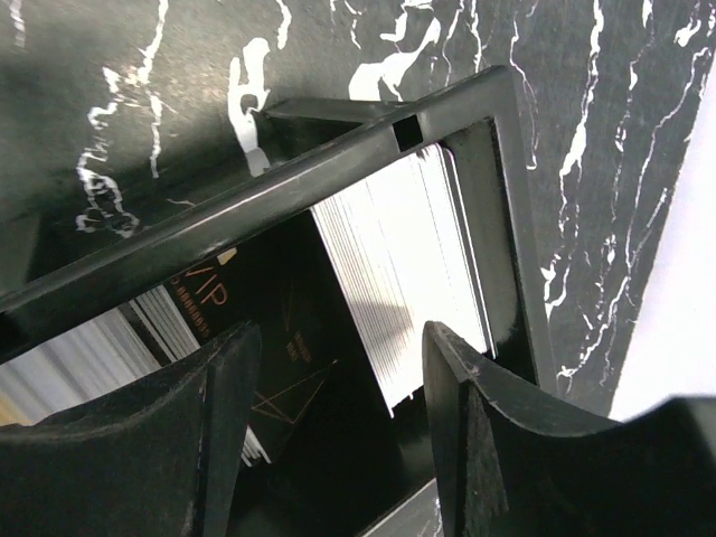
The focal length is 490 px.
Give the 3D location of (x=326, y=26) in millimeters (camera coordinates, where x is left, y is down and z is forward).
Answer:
(11, -86, 173)

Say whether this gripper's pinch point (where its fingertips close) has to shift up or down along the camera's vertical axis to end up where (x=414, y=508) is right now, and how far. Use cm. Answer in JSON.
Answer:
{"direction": "down", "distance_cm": 5.8}

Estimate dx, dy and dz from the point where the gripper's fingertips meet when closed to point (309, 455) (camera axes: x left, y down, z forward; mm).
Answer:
(11, 48, 24)

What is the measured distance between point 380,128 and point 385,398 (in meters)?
0.091

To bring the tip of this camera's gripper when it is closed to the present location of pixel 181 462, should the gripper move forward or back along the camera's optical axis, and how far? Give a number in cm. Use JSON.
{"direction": "back", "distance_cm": 6.9}

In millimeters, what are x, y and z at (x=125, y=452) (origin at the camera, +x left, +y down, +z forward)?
(30, 24, 62)

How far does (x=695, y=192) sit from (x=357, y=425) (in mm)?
294

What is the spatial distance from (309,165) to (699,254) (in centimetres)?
33.8

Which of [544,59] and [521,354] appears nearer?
[521,354]

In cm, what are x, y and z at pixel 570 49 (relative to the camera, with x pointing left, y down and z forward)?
(-10.3, -10.6, 23.3)

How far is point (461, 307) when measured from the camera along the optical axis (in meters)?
0.163

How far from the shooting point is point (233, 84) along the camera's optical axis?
164 mm

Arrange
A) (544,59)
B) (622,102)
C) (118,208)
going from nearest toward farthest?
(118,208) < (544,59) < (622,102)

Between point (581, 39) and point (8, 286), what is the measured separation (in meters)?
0.254

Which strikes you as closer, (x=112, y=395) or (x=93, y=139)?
(x=112, y=395)

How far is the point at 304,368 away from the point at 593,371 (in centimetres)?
24.3

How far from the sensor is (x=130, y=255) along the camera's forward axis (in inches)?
3.54

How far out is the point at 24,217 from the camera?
0.478 ft

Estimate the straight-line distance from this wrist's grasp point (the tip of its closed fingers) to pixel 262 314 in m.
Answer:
0.032

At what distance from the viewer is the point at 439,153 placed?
14.1cm

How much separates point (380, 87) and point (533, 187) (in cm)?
10.4

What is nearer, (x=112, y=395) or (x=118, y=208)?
(x=112, y=395)

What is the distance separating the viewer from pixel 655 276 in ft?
1.113

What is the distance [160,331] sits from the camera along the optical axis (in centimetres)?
14.1

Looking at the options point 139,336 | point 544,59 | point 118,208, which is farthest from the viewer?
point 544,59

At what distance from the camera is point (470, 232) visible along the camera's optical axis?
15.2 centimetres

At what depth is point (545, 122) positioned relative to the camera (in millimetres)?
240
